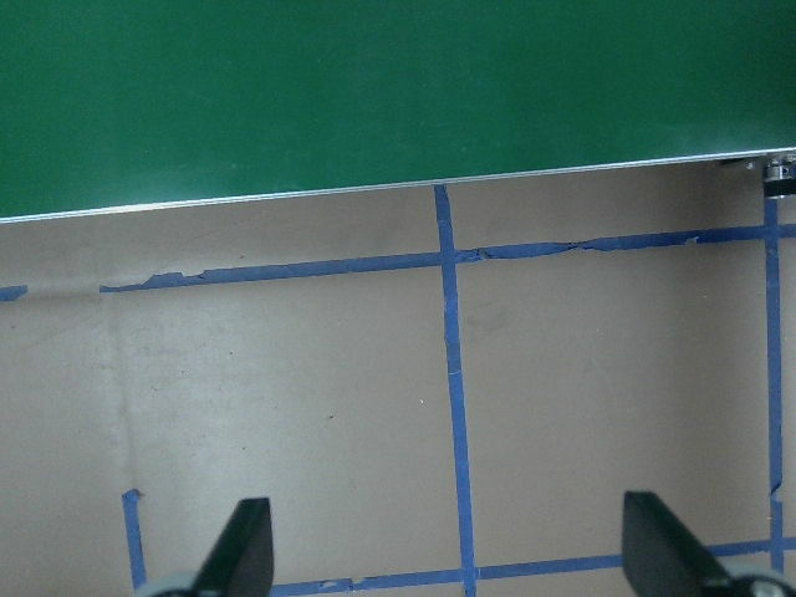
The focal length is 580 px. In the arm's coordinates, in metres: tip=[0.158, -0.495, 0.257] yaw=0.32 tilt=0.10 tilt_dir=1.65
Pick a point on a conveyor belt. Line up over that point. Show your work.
Conveyor belt: at (372, 86)
Going straight down, the gripper lands at: (410, 370)
Error right in the picture ≈ -0.022 m
Error up in the picture ≈ 0.180 m
Picture right, in the arm's axes = (cos(yaw), sin(yaw)) = (cos(0.32), sin(0.32)) = (0.949, 0.315)
Picture up, in the arm's axes = (-sin(yaw), cos(yaw)) = (-0.315, 0.949)
Move = error right × picture right + error up × picture up = -0.022 × (0.949, 0.315) + 0.180 × (-0.315, 0.949) = (-0.078, 0.164) m
New position = tip + move = (0.158, -0.495) + (-0.078, 0.164) = (0.080, -0.331) m
Distance to move = √((-0.078)² + 0.164²) = 0.182 m
Already lined up (within 0.02 m)? 0.182 ≥ 0.02, so no
